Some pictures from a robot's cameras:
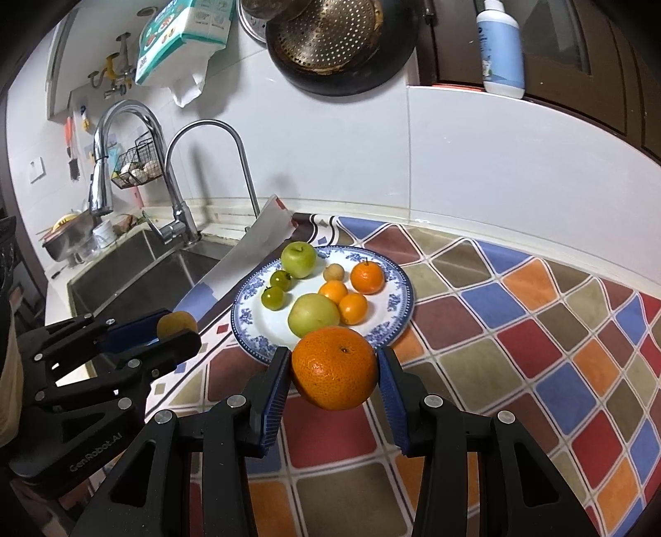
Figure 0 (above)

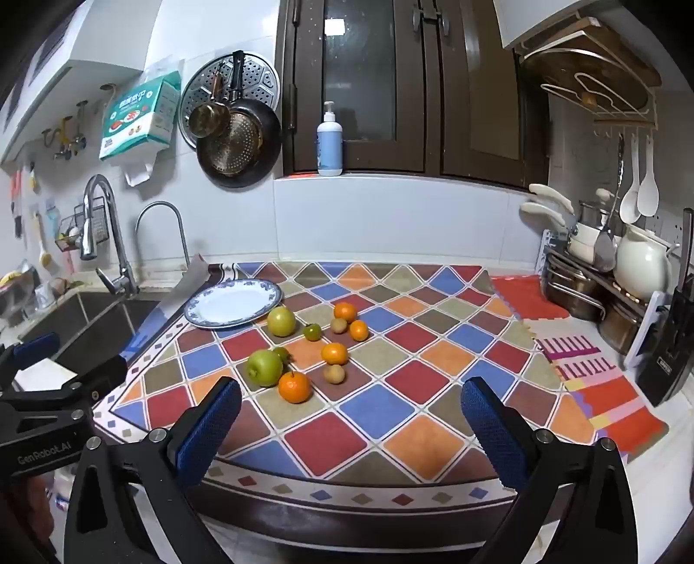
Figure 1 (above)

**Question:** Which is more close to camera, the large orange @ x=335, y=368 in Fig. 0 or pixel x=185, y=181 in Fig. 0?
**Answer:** large orange @ x=335, y=368 in Fig. 0

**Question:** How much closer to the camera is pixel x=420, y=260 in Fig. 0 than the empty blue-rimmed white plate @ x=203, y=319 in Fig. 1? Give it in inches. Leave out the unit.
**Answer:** 4.5

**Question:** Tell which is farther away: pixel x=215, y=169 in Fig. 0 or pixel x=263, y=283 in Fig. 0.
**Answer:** pixel x=215, y=169 in Fig. 0

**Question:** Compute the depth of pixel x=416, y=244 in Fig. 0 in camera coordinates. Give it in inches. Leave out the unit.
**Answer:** 13.9

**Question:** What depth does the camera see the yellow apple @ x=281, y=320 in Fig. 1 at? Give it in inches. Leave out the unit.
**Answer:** 16.7

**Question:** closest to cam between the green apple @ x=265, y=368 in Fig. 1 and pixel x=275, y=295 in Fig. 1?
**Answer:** green apple @ x=265, y=368 in Fig. 1

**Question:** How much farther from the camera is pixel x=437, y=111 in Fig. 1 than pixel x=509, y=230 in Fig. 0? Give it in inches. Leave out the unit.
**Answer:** 9.5

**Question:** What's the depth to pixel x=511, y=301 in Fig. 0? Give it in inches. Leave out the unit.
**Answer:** 10.6

